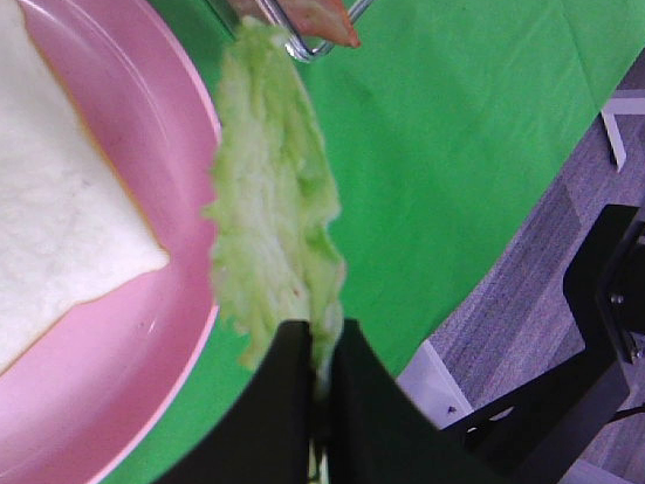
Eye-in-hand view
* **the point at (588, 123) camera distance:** 449 millimeters
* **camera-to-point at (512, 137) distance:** 390 millimeters
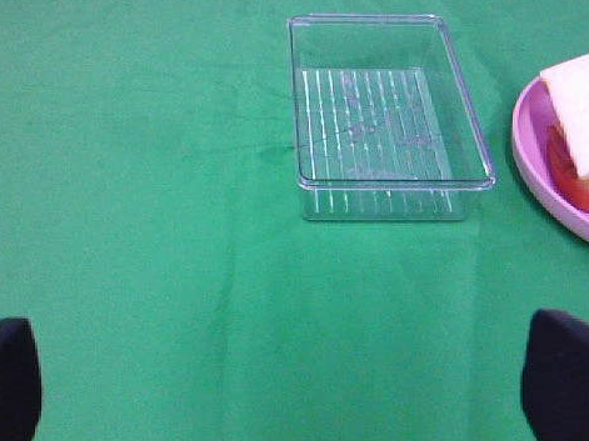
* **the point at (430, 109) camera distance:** 526 millimeters
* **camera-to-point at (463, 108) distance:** 470 millimeters
